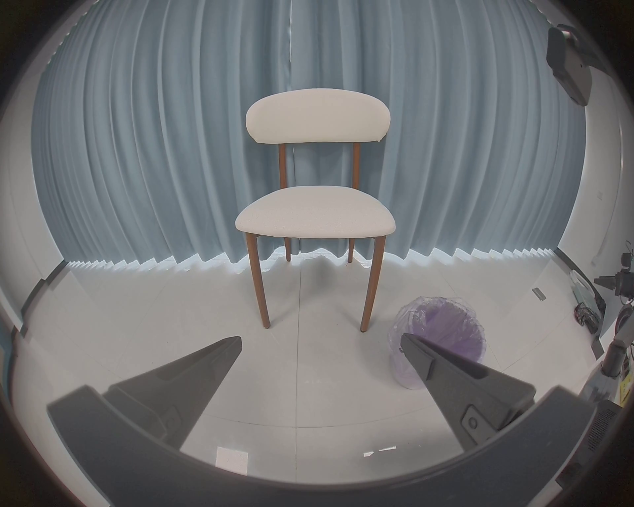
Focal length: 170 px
(1) I need to know: is the point at [282, 176] nearer the camera than the point at [451, 204] is? (Y/N)
Solution: Y
(2) Depth reading at the point at [462, 207]? (Unit: meters)
Solution: About 0.775 m
(3) In the actual world, the point at [227, 273] is how far from the point at [377, 291]? (Unit: meters)
Solution: About 0.782 m
(4) distance from camera to the point at [227, 273]? (Unit: meters)
Solution: About 0.866 m
(5) how far away is the point at [390, 397] from the camera in this shot
(Unit: meters)
Solution: About 0.408 m
